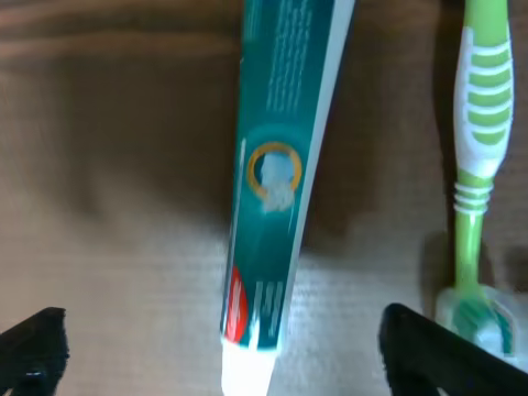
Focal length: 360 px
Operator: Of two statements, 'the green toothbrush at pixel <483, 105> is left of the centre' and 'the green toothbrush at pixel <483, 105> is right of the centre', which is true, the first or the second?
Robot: the second
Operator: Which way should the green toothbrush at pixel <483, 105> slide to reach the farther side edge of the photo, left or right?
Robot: left
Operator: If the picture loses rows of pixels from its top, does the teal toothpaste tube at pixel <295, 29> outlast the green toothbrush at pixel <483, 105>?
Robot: no
